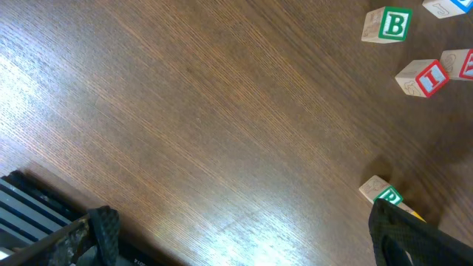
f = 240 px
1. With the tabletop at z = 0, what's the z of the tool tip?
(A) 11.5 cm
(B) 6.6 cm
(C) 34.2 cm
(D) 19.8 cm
(D)
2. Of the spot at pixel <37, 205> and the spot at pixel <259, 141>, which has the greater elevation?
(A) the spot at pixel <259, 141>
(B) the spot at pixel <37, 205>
(B)
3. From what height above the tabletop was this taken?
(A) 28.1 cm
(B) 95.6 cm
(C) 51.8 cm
(A)
